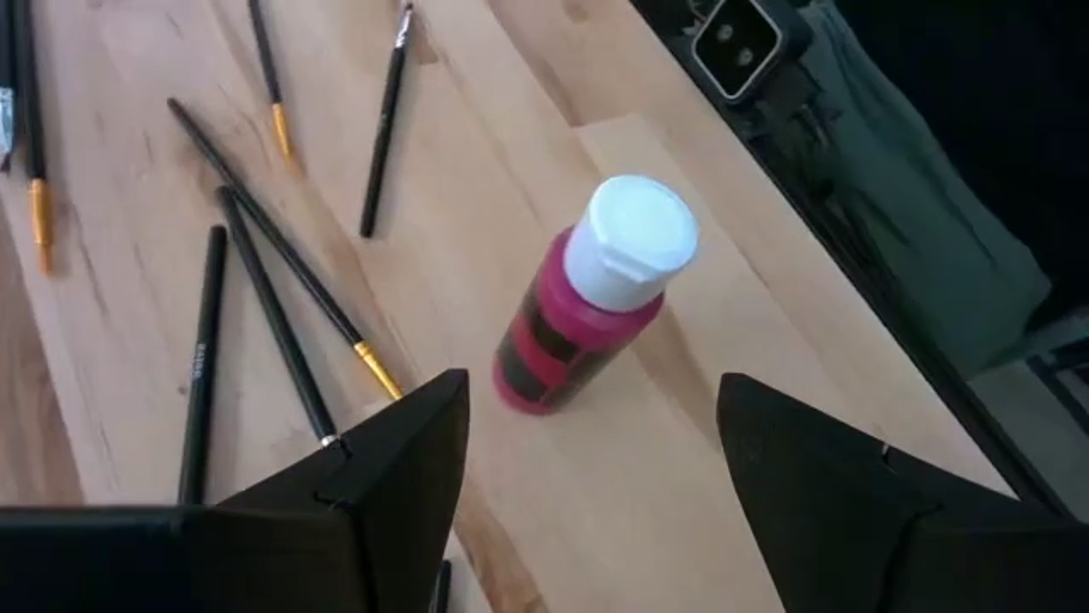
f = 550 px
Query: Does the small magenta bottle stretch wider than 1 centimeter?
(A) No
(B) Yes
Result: B
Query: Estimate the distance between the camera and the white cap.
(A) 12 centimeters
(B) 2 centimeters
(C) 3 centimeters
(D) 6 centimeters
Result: A
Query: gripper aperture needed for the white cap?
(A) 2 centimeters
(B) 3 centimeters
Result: B
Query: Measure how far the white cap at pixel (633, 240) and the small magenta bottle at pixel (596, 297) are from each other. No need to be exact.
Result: 2 centimeters
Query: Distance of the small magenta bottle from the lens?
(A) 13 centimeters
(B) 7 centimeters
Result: A
